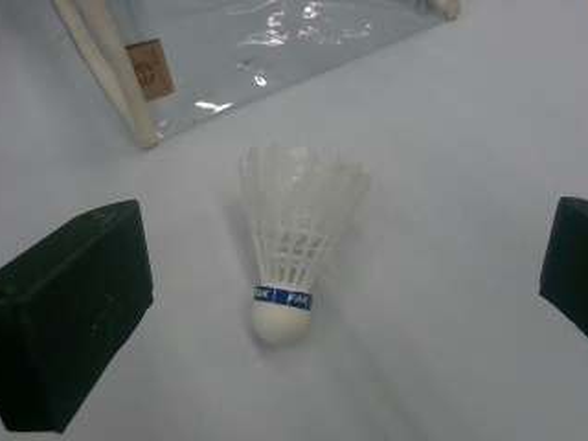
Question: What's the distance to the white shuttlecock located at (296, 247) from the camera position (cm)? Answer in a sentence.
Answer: Relative to the camera, the white shuttlecock located at (296, 247) sits at a depth of 17.7 cm.

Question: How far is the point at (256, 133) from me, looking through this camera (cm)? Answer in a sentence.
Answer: The camera sees the point at (256, 133) at a depth of 24.5 cm.

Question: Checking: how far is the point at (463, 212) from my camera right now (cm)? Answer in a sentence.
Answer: In this image, the depth of the point at (463, 212) is roughly 21.2 cm.

